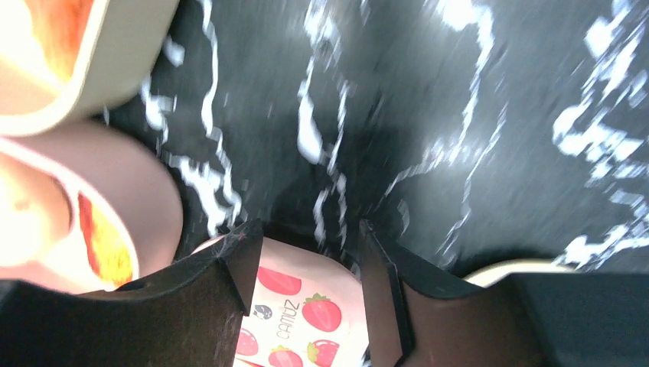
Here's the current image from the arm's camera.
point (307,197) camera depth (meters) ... 0.15
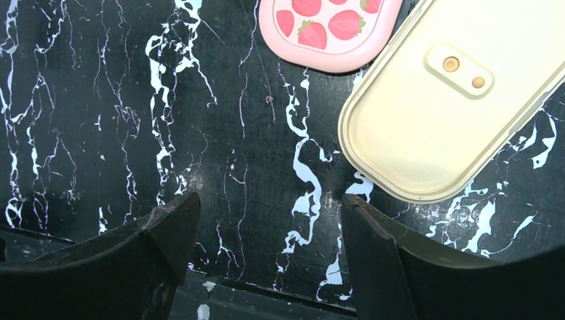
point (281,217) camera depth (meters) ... 0.26
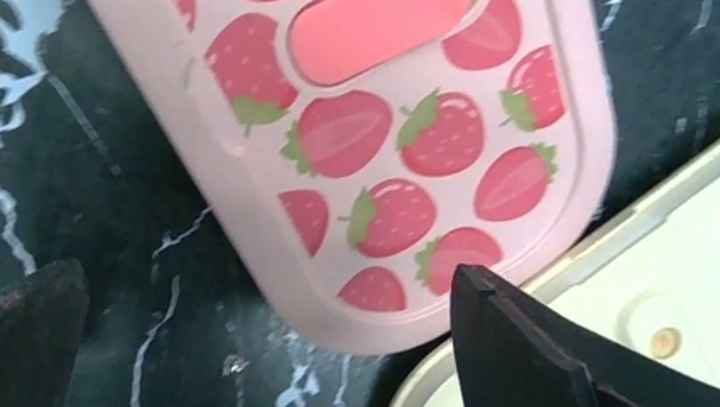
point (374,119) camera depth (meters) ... 0.17
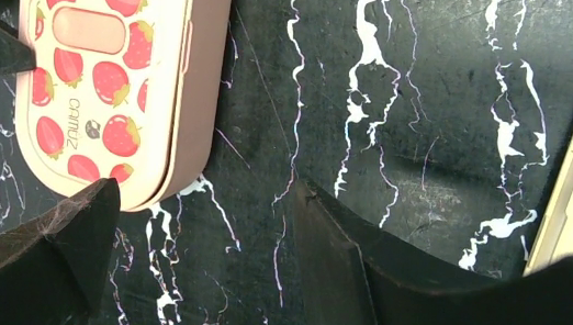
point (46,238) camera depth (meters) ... 0.09
